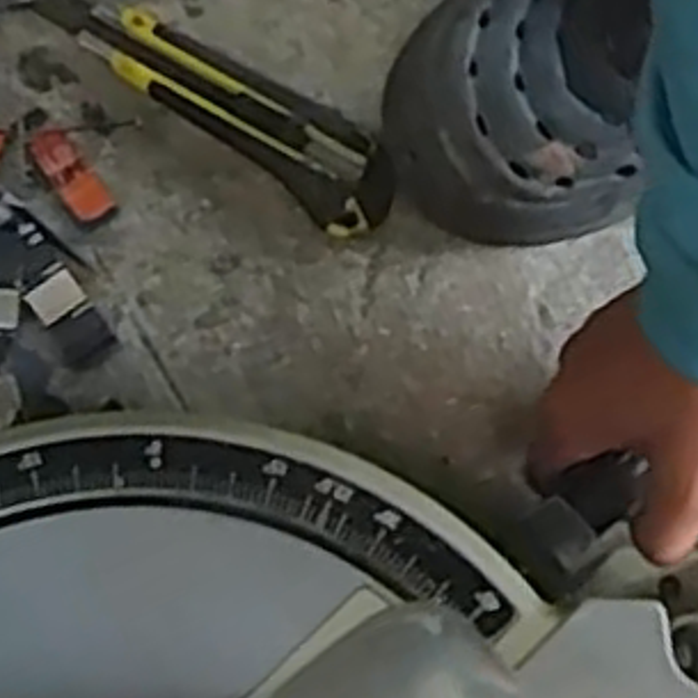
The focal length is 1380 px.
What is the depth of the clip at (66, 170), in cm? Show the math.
Endpoints: (35, 129), (105, 223)
Real size ~ 4.9 cm
Apparent size = sqrt((105 - 35)**2 + (223 - 129)**2) = 117 px
Depth = focal length * real size / apparent size = 1380 * 4.9 / 117 = 57.8 cm
